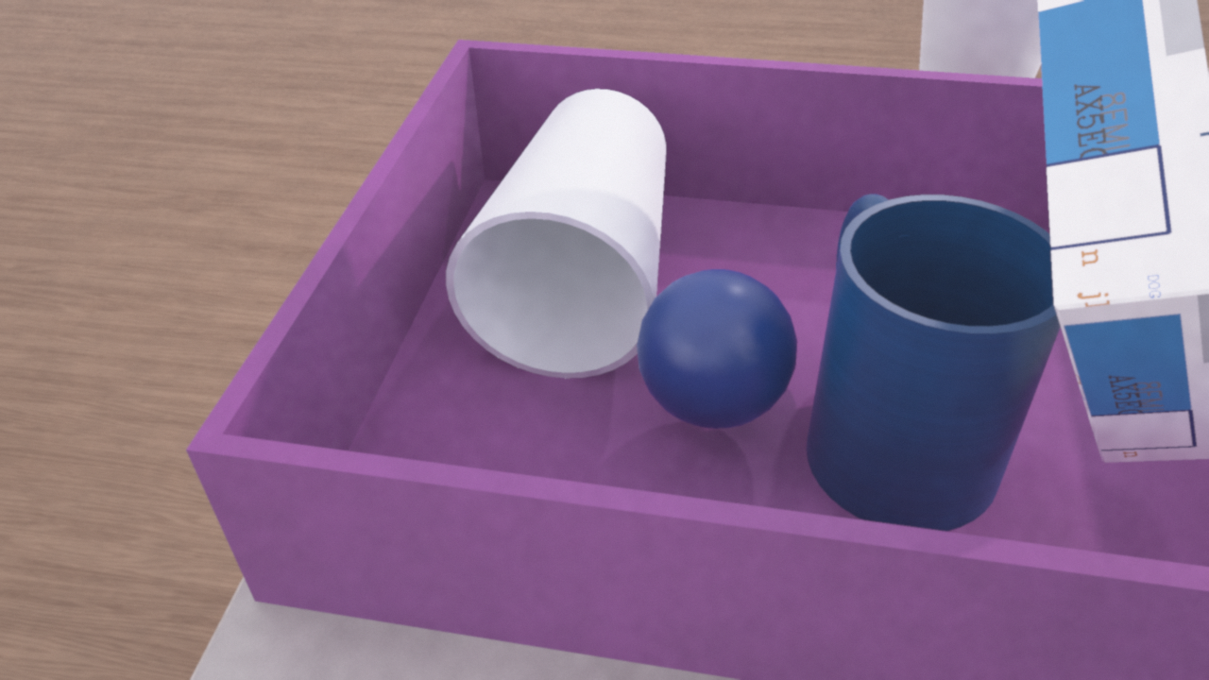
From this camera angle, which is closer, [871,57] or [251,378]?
[251,378]

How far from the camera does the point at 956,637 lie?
269mm

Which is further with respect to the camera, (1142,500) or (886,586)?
(1142,500)

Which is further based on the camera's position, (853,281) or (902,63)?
(902,63)

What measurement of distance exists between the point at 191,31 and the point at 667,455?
9.437 feet

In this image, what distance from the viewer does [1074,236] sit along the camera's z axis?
241mm

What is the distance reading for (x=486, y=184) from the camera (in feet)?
1.66

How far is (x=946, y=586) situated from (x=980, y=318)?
12.4 cm

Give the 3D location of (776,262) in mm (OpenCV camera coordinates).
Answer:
(79, -36, 453)

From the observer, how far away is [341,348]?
14.04 inches

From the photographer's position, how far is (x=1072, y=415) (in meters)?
0.38

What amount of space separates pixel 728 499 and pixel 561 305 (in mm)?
117

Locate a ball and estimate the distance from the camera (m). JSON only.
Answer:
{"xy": [717, 348], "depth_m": 0.326}

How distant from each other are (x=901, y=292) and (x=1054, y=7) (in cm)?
10.9

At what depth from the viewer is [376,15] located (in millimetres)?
2872

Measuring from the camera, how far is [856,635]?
27.7 centimetres

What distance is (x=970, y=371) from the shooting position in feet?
0.94

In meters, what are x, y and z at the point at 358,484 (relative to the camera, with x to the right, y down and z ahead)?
(-0.068, 0.040, 0.273)
